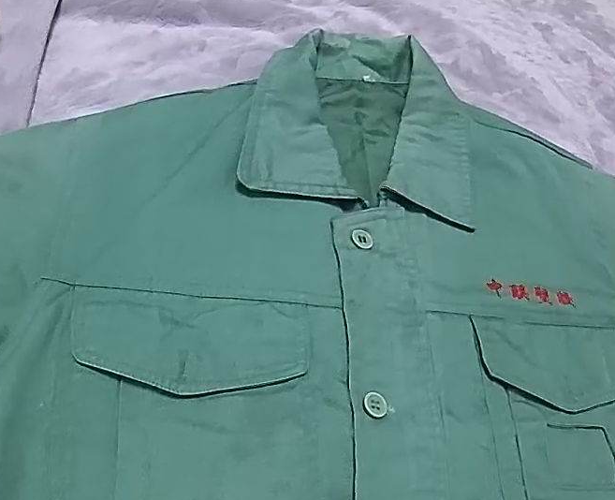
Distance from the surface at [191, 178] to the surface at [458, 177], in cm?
Around 20 cm.

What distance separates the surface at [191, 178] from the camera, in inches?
Approximately 15 in.

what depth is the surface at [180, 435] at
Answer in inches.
About 11 in from the camera.

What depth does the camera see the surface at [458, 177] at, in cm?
About 44 cm from the camera.

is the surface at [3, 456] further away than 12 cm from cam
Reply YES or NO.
YES

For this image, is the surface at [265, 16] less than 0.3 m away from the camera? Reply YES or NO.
NO

